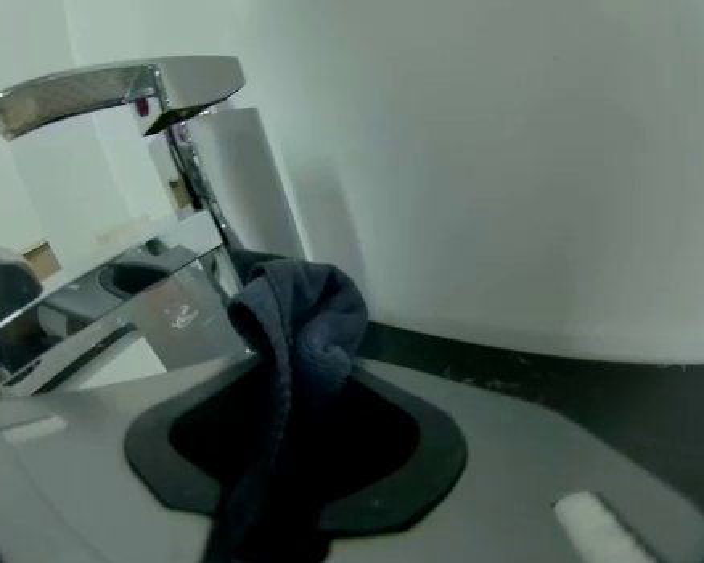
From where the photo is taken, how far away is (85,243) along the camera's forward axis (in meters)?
0.302

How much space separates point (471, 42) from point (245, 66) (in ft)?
0.466

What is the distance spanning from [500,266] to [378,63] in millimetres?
127

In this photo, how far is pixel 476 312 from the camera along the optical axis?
0.160 metres

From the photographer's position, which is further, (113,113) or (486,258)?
(113,113)

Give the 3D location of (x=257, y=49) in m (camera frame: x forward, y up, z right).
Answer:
(0.105, 0.150, -0.054)

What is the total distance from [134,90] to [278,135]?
10.4 cm

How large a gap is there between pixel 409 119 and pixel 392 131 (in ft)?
0.035

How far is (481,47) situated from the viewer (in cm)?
7.3

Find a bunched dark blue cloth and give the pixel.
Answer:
[301, 324]

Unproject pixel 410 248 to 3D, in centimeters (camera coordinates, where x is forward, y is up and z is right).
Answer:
(15.4, 2.0, 3.7)

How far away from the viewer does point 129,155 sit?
0.816ft

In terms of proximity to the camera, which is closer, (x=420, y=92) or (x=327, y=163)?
(x=420, y=92)

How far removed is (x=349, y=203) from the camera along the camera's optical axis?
154 millimetres

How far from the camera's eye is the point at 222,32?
0.101 metres

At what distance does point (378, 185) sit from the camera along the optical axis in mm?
138

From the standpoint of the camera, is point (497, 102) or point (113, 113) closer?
point (497, 102)

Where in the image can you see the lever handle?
(111, 90)

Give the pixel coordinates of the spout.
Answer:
(102, 306)

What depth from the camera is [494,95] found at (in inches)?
3.33
